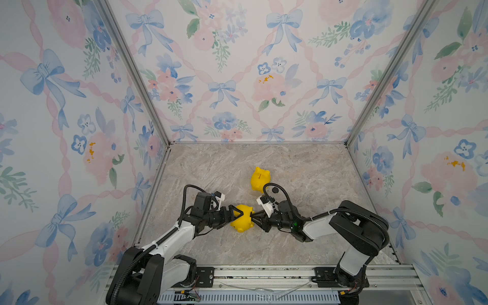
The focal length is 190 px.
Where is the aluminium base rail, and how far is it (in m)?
(251, 281), 0.752 m
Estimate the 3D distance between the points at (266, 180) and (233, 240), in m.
0.321
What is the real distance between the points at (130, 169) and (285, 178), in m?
0.784
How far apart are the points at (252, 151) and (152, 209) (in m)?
0.640
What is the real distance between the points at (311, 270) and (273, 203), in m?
0.323
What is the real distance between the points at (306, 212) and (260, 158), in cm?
40.6
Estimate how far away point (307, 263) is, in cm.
79.8
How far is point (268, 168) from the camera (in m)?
1.112
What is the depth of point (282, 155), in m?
1.173
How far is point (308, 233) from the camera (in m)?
0.666
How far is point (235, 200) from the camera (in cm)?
97.7
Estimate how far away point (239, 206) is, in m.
0.868
